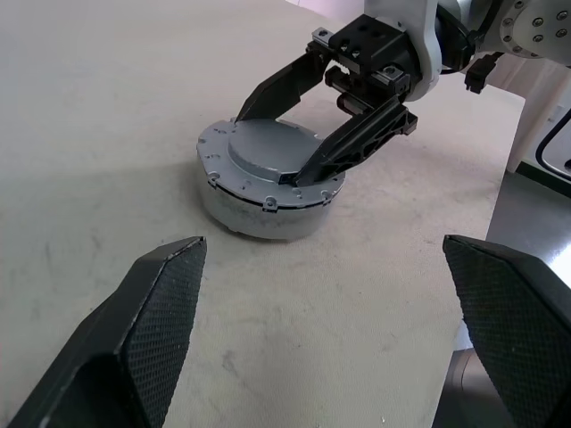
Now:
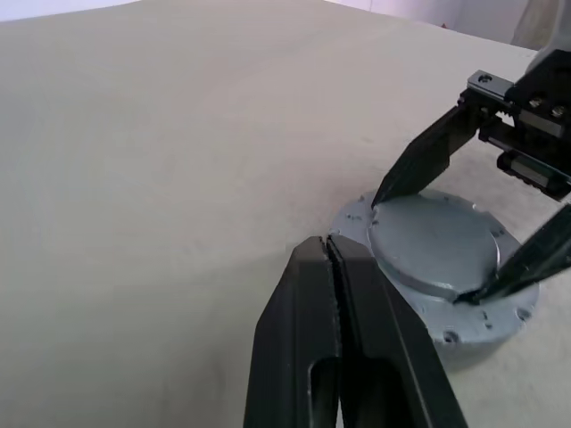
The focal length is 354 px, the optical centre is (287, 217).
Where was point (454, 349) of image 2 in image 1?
[276, 215]
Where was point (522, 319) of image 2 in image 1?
[326, 198]
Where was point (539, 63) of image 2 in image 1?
[352, 22]
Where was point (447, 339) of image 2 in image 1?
[269, 203]
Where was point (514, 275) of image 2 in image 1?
[316, 161]
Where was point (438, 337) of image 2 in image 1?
[263, 201]
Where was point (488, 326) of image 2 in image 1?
[299, 198]
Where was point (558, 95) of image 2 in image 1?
[354, 42]
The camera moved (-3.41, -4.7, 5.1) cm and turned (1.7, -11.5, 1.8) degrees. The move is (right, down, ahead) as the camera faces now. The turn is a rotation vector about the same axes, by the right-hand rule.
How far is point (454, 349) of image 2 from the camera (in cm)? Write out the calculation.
Match in image 1: (276, 215)
Lens distortion: small
Corrected for the turn = (276, 215) rotated by (-1.7, 11.5, -1.8) degrees = (348, 225)
Parallax in y = 225 - 349 = -124 px
Pixels from centre = 225 - 217 = 8 px
Depth = (focal length · move down - pixels from centre · move ahead) / parallax = (354 · (-4.7) - 8 · 5.1) / (-124) = (-1663.8 - 40.8) / (-124) = -1704.6 / (-124) = 13.7 cm
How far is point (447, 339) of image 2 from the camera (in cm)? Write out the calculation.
Match in image 1: (269, 203)
Lens distortion: small
Corrected for the turn = (269, 203) rotated by (-1.7, 11.5, -1.8) degrees = (340, 213)
Parallax in y = 213 - 339 = -126 px
Pixels from centre = 213 - 217 = -4 px
Depth = (focal length · move down - pixels from centre · move ahead) / parallax = (354 · (-4.7) - (-4) · 5.1) / (-126) = (-1663.8 - (-20.4)) / (-126) = -1643.4 / (-126) = 13.0 cm
